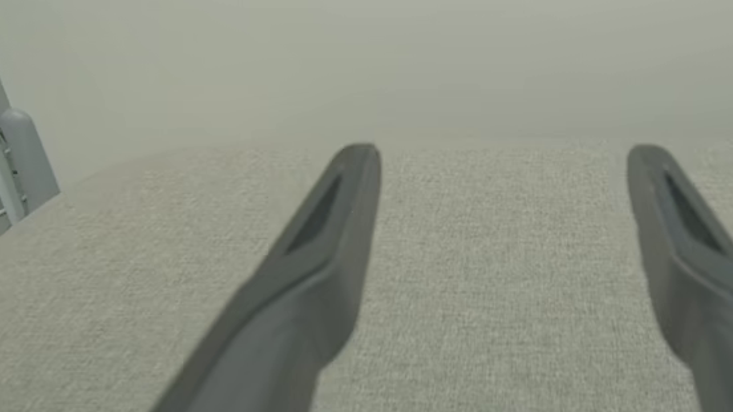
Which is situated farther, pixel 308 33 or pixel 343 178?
pixel 308 33

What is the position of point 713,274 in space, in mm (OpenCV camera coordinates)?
(40, 9, 72)

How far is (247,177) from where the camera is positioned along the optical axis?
1.521 feet

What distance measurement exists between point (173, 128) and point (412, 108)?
315 mm

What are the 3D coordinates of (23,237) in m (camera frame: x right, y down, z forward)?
(-0.205, 0.016, 0.459)

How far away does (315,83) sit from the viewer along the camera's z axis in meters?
0.80

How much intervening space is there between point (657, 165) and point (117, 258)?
351 mm

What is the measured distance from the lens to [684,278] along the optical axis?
74 millimetres

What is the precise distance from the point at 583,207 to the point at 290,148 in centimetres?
23.8

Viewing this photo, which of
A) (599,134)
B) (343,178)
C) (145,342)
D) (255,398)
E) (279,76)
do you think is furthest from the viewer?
(279,76)

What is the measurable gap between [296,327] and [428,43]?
2.242ft

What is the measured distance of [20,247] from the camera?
443 mm

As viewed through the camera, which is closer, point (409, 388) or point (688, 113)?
point (409, 388)

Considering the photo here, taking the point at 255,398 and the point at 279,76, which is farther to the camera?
the point at 279,76

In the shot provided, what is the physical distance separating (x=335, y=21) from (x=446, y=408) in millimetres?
573

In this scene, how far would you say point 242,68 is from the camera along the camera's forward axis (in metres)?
0.82

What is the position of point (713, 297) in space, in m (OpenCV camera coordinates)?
(0.039, 0.011, 0.070)

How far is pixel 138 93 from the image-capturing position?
0.89m

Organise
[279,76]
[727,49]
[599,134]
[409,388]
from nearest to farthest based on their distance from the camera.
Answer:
1. [409,388]
2. [727,49]
3. [599,134]
4. [279,76]

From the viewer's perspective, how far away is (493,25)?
695 mm

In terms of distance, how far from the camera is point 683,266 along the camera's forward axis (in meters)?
0.07

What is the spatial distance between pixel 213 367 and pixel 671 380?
0.22m

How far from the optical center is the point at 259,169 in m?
0.47
